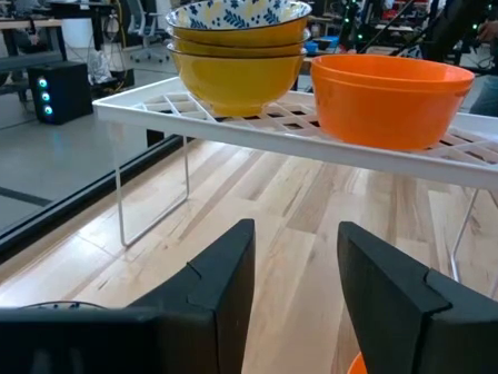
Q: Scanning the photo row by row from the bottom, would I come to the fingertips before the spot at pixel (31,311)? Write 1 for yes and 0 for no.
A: 0.
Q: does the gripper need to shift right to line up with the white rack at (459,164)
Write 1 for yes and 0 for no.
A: 1
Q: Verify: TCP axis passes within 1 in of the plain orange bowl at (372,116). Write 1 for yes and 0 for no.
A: 0
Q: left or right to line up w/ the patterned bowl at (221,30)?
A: Hmm, left.
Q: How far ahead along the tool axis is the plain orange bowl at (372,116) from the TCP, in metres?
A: 0.145 m along the approach axis.
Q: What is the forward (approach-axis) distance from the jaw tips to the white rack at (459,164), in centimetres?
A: Estimated 11.6 cm.
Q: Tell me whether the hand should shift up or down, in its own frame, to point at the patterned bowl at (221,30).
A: Move up.
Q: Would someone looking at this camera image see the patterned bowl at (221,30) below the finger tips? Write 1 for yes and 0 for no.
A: 0.
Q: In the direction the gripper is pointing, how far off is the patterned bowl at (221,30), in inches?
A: The patterned bowl at (221,30): 7.2 in.
